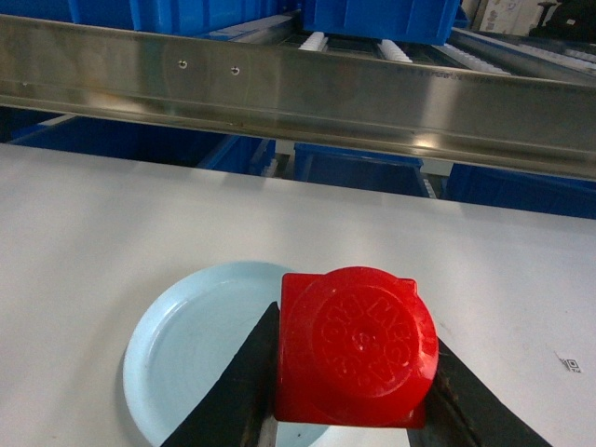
### Depth estimate for the light blue plate, please. No need to be exact.
Its depth is about 32 cm.

### Do you know how wide the red single-stud block is? No need to be exact.
It measures about 3 cm.

